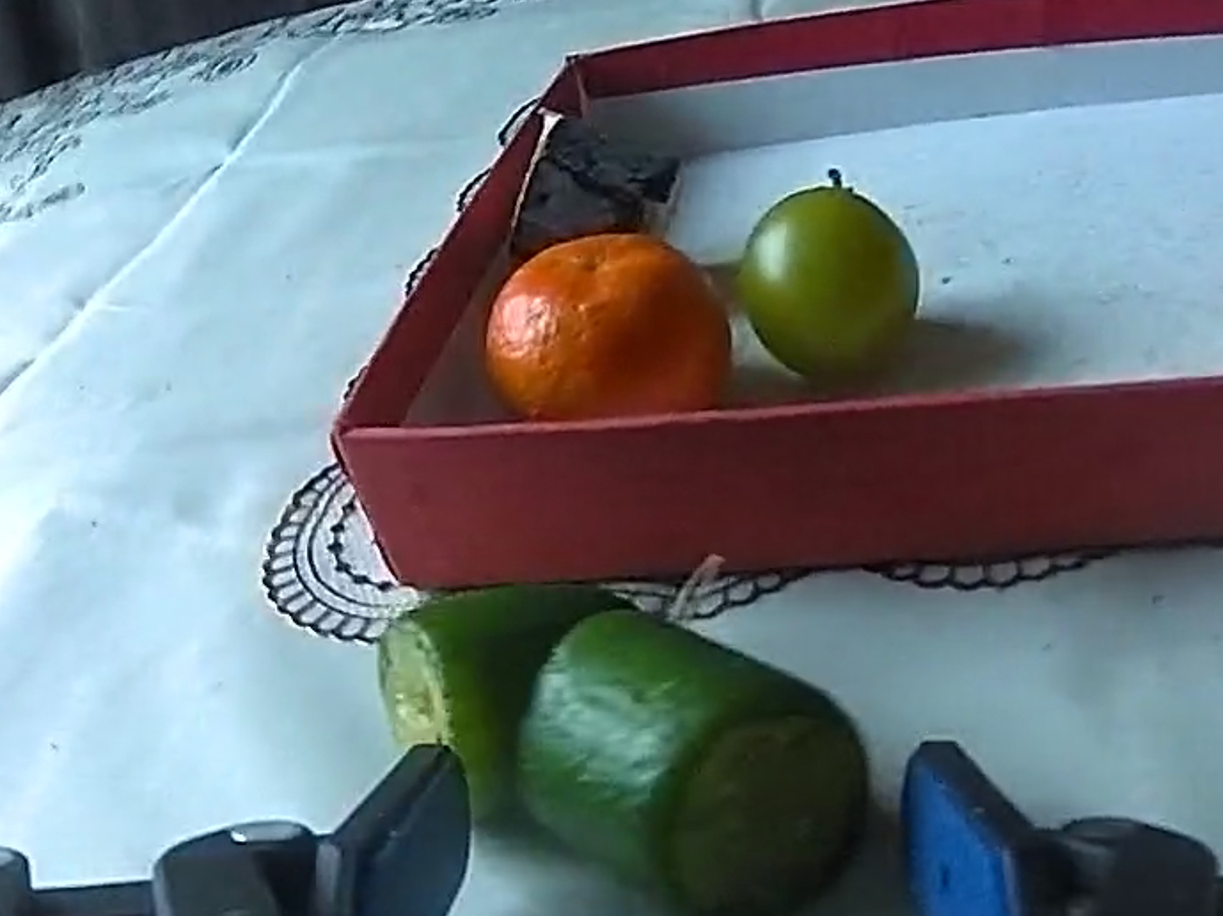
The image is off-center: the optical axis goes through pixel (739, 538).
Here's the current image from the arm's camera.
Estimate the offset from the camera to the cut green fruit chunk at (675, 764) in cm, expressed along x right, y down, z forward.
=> (-0.2, 3.3, 13.8)
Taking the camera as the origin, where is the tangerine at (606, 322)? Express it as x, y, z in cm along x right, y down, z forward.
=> (-1.5, -2.3, 23.0)
